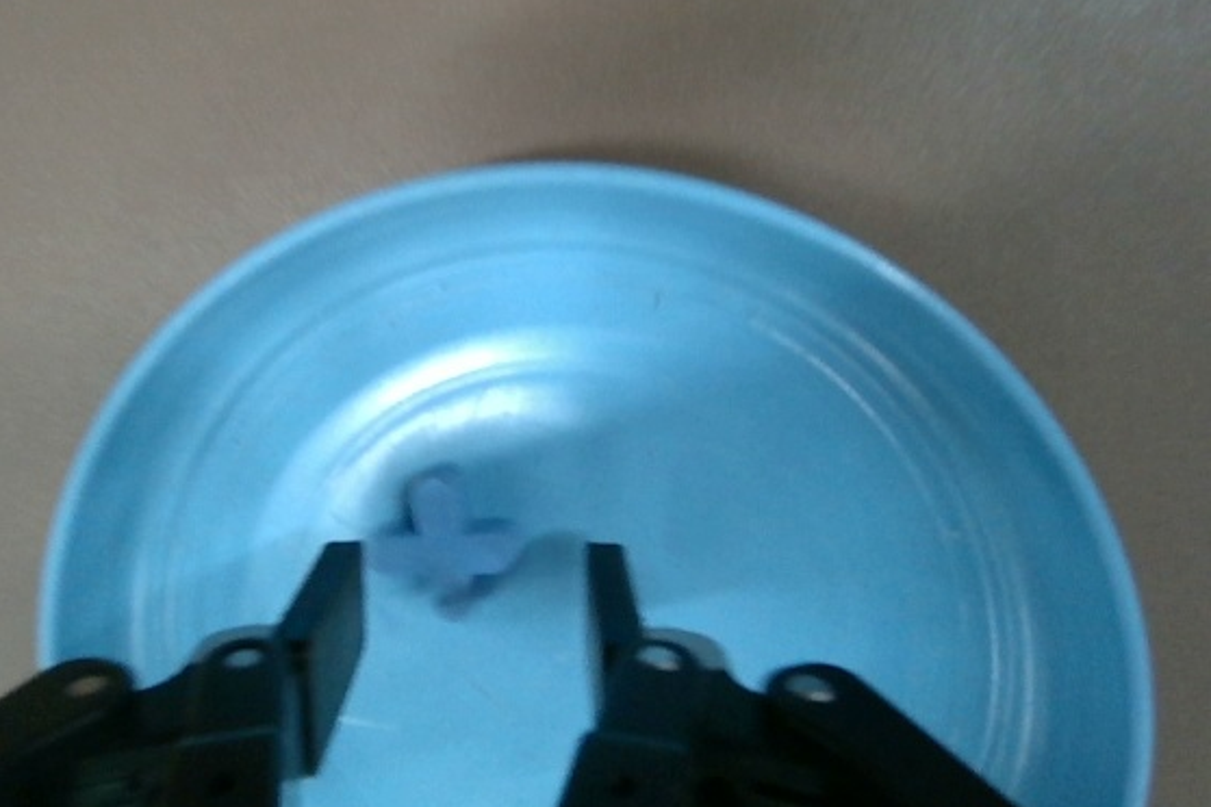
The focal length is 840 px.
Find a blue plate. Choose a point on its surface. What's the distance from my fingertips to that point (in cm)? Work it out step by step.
Where the fingertips would meet: pixel (470, 620), depth ~ 16.4 cm
Blue plate: pixel (658, 363), depth ~ 16.0 cm
Forward = object depth - fingertip depth = 16.0 - 16.4 = -0.4 cm
Right of the fingertips ~ 3.6 cm
Down from the fingertips ~ -5.1 cm
Distance = sqrt(forward**2 + right**2 + down**2) = sqrt((-0.4)**2 + 3.6**2 + (-5.1)**2) = 6.3 cm
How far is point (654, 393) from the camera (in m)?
0.162
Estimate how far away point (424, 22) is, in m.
0.164
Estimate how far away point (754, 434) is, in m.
0.160
